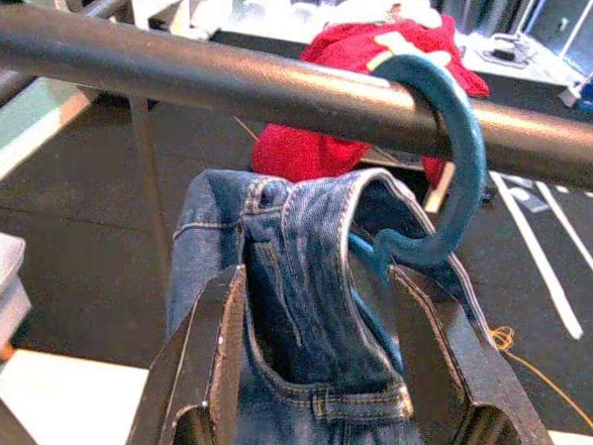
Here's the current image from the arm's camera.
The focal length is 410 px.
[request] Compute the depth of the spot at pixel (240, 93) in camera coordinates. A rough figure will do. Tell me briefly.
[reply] The camera is 119 millimetres from the spot at pixel (240, 93).
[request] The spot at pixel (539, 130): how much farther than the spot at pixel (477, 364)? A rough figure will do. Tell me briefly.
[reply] That's about 47 millimetres.
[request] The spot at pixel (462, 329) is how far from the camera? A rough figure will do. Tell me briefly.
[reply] It's roughly 80 millimetres from the lens.
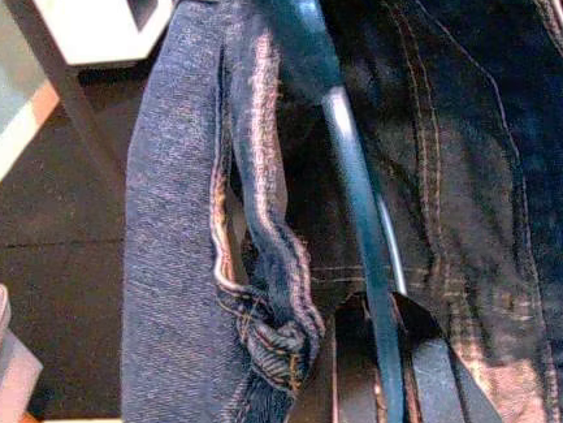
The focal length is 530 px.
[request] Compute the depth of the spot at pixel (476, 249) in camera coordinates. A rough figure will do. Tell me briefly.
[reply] The camera is 152 millimetres from the spot at pixel (476, 249).
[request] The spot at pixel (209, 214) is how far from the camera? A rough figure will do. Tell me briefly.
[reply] It's roughly 137 millimetres from the lens.
